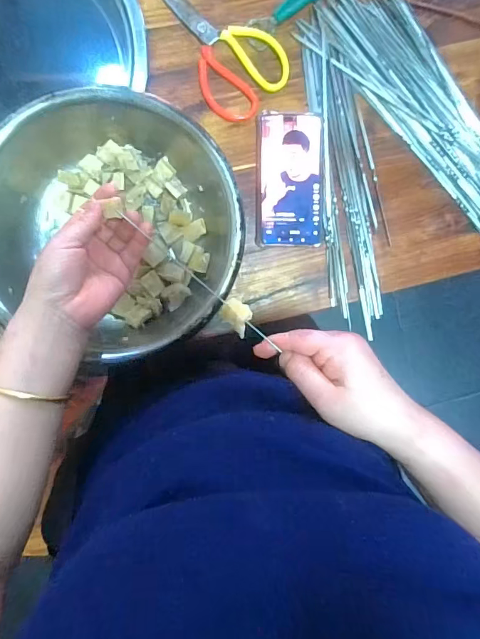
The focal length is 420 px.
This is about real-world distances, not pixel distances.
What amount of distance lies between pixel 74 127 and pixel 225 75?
0.193 metres

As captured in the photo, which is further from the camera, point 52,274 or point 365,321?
point 365,321

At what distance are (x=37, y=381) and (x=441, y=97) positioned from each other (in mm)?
563

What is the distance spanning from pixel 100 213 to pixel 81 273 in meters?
0.058

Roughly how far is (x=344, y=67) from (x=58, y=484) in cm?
57.5

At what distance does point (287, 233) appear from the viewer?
20.23 inches

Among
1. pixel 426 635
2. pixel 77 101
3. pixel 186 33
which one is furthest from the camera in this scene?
pixel 186 33

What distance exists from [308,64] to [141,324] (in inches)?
14.99

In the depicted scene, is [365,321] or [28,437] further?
[365,321]

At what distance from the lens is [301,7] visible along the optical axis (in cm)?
49.3

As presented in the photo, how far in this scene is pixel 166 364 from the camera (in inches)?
20.98

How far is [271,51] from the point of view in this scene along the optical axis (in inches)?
19.67

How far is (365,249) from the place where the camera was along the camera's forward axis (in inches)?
21.26

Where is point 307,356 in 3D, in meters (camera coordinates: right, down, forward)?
(0.056, 0.029, 0.363)

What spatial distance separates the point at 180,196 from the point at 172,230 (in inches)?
1.65

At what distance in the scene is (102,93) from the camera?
39.0 centimetres

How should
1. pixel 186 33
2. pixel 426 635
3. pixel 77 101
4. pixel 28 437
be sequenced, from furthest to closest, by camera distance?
1. pixel 186 33
2. pixel 77 101
3. pixel 28 437
4. pixel 426 635

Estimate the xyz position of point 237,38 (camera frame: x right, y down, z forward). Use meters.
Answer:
(-0.004, -0.349, 0.496)

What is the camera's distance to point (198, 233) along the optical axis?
1.650 feet

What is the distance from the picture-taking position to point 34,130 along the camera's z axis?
0.426 m

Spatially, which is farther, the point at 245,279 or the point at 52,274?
the point at 245,279

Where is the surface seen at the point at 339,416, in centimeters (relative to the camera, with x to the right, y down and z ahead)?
(7.6, 7.3, 33.7)

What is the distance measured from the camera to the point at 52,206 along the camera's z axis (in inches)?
19.17
